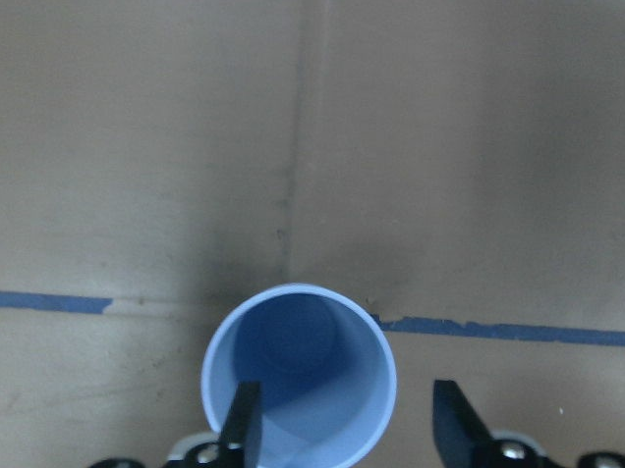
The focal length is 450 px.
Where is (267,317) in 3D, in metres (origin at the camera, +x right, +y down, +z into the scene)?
(-0.028, 0.052, 0.282)

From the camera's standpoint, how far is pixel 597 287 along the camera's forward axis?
29.8cm

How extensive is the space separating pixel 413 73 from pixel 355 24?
0.05 meters

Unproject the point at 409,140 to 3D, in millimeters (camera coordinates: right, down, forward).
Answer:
(61, -59, 287)

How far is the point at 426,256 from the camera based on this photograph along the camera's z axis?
0.955 feet

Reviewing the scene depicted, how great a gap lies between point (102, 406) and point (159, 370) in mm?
42

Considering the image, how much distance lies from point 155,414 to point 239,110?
0.20 meters

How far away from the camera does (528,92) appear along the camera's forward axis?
0.29m

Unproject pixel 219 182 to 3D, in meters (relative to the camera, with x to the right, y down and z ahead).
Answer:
(-0.058, -0.032, 0.282)

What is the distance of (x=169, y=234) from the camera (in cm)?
28.3

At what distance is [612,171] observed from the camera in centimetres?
29.5

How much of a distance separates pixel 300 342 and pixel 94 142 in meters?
0.18

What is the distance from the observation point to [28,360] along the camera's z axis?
0.925 feet

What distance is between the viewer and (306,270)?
0.944 feet

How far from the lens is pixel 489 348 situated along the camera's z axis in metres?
0.30

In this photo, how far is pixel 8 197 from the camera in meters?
0.28

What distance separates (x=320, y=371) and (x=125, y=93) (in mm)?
207

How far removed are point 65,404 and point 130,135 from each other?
17.2cm
